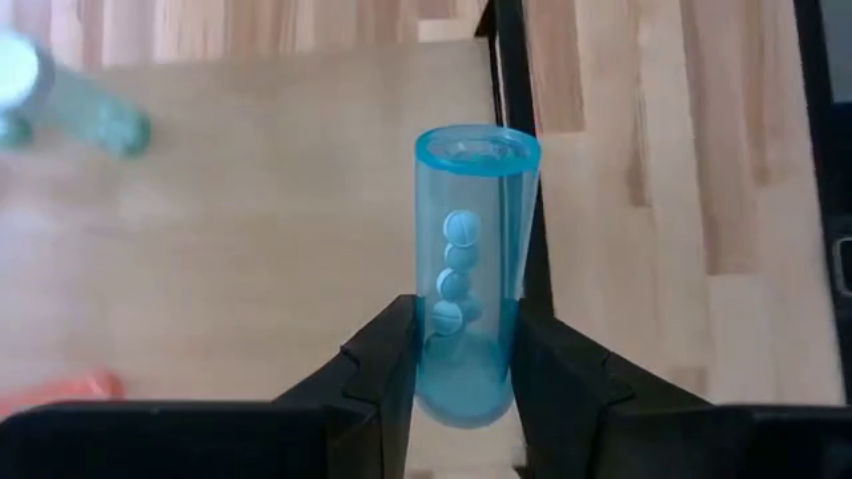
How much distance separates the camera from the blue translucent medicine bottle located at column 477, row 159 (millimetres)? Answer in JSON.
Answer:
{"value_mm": 82}
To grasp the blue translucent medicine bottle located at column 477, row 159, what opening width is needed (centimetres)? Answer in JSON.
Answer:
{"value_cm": 2.2}
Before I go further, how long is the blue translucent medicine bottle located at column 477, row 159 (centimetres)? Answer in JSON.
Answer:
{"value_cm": 6.6}
